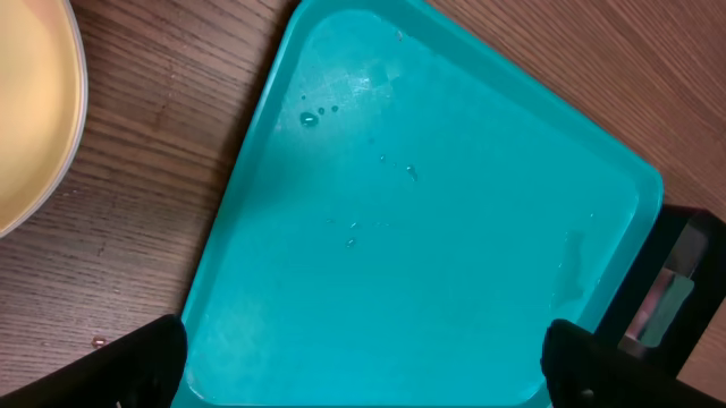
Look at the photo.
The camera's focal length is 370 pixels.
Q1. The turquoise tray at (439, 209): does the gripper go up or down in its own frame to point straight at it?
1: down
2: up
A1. 1

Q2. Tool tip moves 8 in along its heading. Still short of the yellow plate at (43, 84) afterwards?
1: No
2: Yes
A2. 1

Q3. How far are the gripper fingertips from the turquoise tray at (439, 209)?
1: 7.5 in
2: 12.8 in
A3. 1

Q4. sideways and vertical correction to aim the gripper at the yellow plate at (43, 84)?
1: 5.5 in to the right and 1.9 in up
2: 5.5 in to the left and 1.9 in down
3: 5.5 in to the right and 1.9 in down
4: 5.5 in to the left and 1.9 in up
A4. 4

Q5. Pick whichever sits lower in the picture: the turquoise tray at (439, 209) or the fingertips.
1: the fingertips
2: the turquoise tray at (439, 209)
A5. 1

